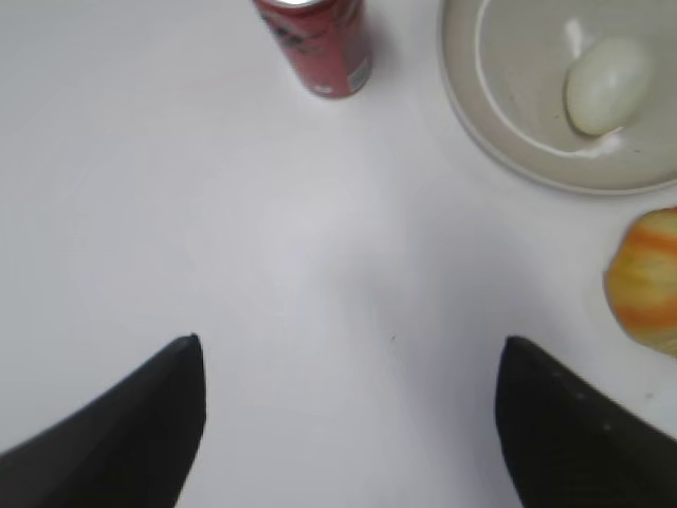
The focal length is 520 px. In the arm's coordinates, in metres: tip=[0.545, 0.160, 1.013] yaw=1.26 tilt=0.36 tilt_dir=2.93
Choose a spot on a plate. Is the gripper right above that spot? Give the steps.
Plate: pixel (465, 86)
Going straight down, the gripper lands at: (358, 286)
Offset right in the picture ≈ 0.068 m
Offset up in the picture ≈ 0.134 m
Picture right, in the arm's axes = (cos(yaw), sin(yaw)) = (cos(1.26), sin(1.26)) = (0.306, 0.952)
Picture up, in the arm's axes = (-sin(yaw), cos(yaw)) = (-0.952, 0.306)
Move = offset right · picture right + offset up · picture up = 0.068 · (0.306, 0.952) + 0.134 · (-0.952, 0.306) = (-0.107, 0.106) m
Goal = tip + move = (0.545, 0.160) + (-0.107, 0.106) = (0.438, 0.266) m
Distance to move = √((-0.107)² + 0.106²) = 0.151 m
Lined up (within 0.02 m)? 0.151 ≥ 0.02, so no
